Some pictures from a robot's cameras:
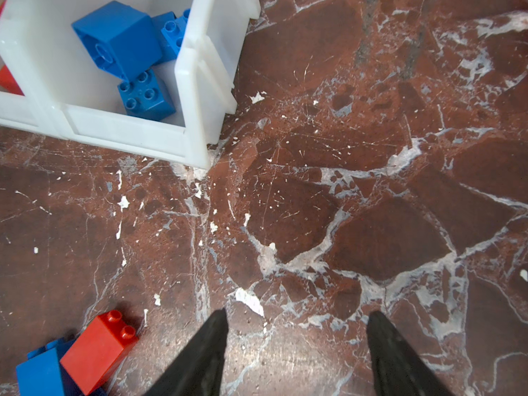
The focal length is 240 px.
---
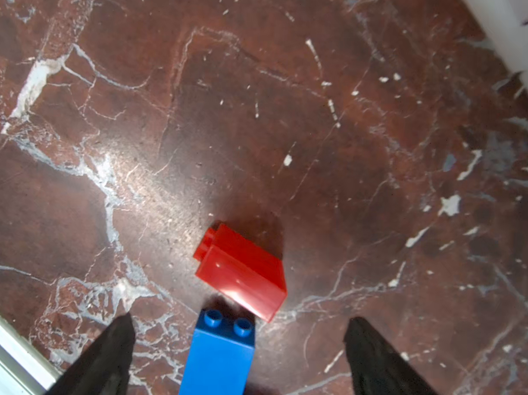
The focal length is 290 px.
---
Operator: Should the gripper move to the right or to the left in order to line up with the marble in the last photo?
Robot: left
